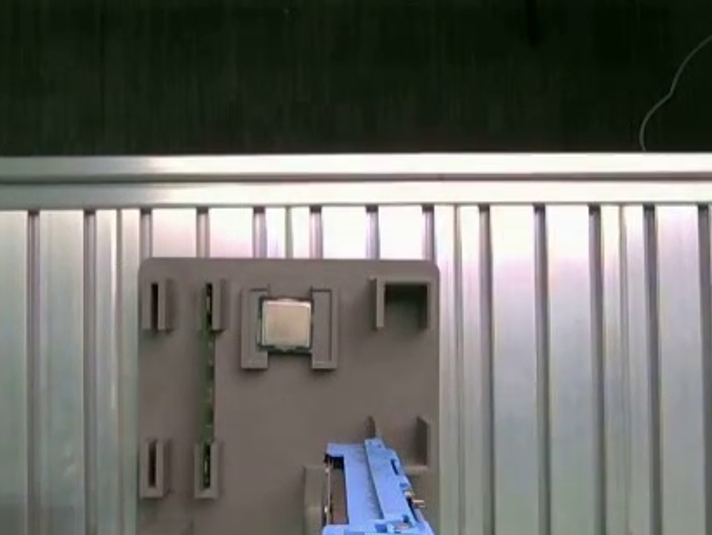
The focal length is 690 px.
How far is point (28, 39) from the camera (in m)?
1.282
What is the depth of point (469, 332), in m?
0.483
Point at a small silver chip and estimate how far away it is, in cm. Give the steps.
Location: (285, 317)
Edge pixels: (285, 299), (285, 350)
Size in pixels = 350 - 299 = 51 px
Actual size ~ 3.3 cm
Depth = focal length * actual size / size in pixels = 690 * 3.3 / 51 = 44.6 cm
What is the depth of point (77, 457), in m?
0.474
